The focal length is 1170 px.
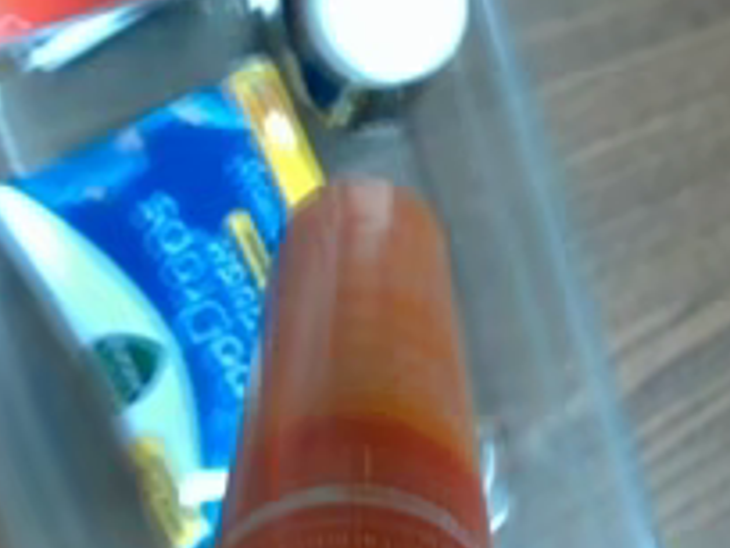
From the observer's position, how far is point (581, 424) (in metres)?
0.36

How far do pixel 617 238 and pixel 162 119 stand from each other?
14.3 centimetres

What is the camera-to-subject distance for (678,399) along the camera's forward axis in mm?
365

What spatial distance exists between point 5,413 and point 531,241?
6.42 inches

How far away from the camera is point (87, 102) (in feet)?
1.06

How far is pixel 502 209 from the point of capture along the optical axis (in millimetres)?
346

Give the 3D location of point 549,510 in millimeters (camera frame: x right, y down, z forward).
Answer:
(57, 74, 365)

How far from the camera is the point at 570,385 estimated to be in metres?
0.36

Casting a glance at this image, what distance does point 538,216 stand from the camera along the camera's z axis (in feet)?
1.14

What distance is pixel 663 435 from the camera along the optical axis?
36.6cm

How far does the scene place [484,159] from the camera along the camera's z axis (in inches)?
13.51

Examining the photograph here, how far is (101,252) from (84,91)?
5.4 cm

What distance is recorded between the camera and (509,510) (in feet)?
1.19

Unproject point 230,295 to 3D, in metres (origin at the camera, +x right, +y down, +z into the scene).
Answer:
(-0.035, 0.006, 0.303)

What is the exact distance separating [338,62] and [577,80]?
5.52 inches

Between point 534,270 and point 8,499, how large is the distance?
0.17 m

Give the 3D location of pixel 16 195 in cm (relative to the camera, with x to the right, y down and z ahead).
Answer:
(-8.9, -2.0, 29.6)

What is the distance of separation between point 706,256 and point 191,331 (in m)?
0.16
